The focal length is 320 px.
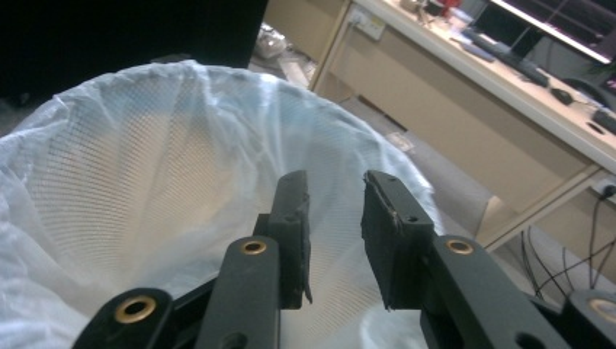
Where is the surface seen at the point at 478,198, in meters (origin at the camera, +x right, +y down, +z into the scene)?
(1.027, 0.146, 1.886)

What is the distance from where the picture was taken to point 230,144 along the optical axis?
0.254 metres

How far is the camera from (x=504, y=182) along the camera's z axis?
4.345 feet

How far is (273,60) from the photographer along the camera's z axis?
1.927 metres

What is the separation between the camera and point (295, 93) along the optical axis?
24.3cm

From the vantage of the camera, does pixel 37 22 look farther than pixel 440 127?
No

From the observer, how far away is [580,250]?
4.057 feet

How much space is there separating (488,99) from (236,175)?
1.256 metres

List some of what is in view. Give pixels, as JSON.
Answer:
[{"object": "thin blue bag", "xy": [132, 181]}]

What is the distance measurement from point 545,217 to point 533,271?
1.706ft

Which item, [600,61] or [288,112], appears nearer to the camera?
[288,112]

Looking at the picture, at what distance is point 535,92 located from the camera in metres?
1.171

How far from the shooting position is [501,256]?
1622 mm

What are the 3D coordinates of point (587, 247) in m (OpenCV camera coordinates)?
(1.086, 0.286, 1.216)

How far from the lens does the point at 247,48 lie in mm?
1182

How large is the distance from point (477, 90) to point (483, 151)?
0.260 metres

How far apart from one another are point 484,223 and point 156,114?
6.036 feet

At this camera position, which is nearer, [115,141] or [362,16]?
[115,141]
